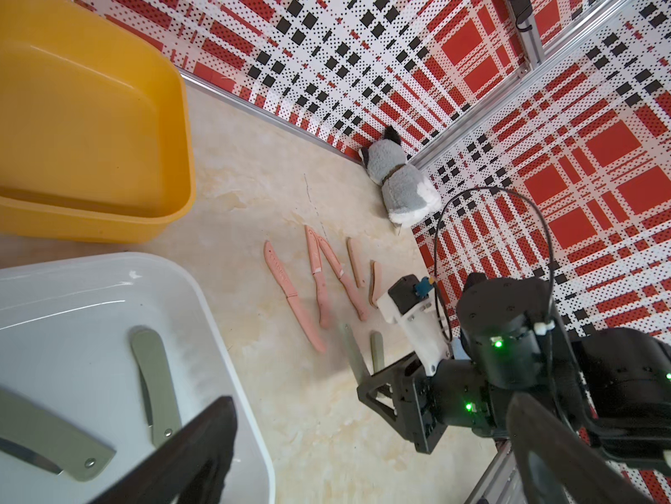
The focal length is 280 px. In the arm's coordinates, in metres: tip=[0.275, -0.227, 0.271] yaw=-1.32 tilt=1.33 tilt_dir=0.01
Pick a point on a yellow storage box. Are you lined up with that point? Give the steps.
Yellow storage box: at (79, 156)
Where the gripper would land, going straight down: (145, 484)
Error right in the picture ≈ -0.182 m
Error up in the picture ≈ 0.240 m
Picture right, in the arm's axes = (cos(yaw), sin(yaw)) = (cos(-1.32), sin(-1.32)) = (0.248, -0.969)
Picture up, in the arm's axes = (-sin(yaw), cos(yaw)) = (0.969, 0.248)
Move = error right × picture right + error up × picture up = -0.182 × (0.248, -0.969) + 0.240 × (0.969, 0.248) = (0.187, 0.236) m
New position = tip + move = (0.275, -0.227) + (0.187, 0.236) = (0.462, 0.009) m
Distance to move = √(0.187² + 0.236²) = 0.301 m
Lined up (within 0.02 m)? 0.301 ≥ 0.02, so no
